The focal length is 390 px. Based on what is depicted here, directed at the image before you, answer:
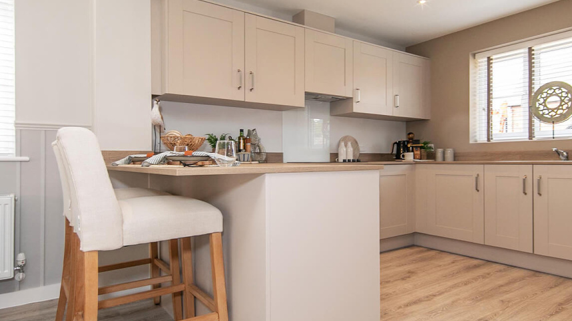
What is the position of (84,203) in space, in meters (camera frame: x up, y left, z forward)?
(-0.15, 0.69, 1.37)

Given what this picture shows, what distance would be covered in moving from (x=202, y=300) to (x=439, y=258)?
261cm

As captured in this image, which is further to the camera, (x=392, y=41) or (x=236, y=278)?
(x=392, y=41)

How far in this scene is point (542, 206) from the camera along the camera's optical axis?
304 cm

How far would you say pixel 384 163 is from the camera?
376 cm

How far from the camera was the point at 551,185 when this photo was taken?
297 centimetres

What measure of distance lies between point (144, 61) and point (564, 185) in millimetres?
3256

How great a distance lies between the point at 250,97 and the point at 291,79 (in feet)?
1.50

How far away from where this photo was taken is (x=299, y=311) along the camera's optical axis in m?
1.49

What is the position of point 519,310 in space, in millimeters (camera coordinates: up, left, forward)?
(-907, -1414, 2312)

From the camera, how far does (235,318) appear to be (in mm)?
1633

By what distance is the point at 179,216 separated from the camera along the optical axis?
4.94 ft

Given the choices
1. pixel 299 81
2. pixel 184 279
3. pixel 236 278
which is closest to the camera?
pixel 236 278

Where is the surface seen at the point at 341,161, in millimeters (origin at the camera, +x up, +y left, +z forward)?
(-4, -603, 4178)

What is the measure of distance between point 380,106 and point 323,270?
289cm

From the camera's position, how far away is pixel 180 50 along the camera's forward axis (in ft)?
9.25

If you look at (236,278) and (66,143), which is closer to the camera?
(66,143)

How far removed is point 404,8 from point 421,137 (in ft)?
5.49

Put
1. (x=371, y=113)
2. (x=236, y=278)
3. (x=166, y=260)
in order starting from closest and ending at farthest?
(x=236, y=278) → (x=166, y=260) → (x=371, y=113)

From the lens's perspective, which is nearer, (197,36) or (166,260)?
(166,260)

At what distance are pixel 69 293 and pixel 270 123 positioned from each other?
231 centimetres

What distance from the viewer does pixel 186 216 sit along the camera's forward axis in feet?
4.97

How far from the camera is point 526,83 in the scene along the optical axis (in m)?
3.74
